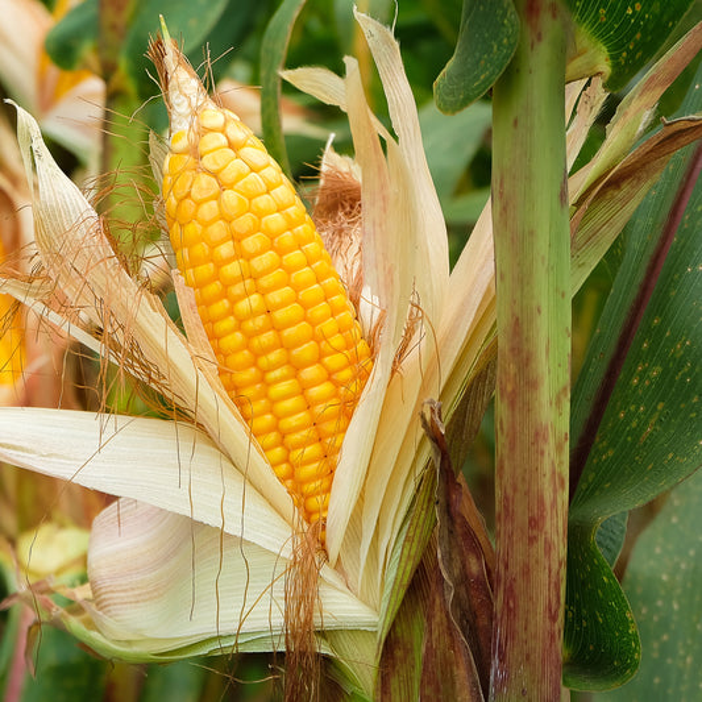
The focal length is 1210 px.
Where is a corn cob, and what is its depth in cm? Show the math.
Position in the image: (260, 286)
Edges: (165, 33), (323, 535)
Span in the image = √((323 - 165)² + (535 - 33)²) = 526 px
Physical span ≈ 17.7 cm
Depth = focal length × physical span / span in the image = 1210 × 17.7 / 526 = 40.7 cm
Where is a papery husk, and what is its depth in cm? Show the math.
Position in the image: (127, 314)
Edges: (20, 108), (289, 519)
Span in the image = √((289 - 20)² + (519 - 108)²) = 491 px
Physical span ≈ 16.7 cm
Depth = focal length × physical span / span in the image = 1210 × 16.7 / 491 = 41.2 cm
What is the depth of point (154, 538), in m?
0.455
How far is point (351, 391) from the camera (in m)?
0.414
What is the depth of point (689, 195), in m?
0.439
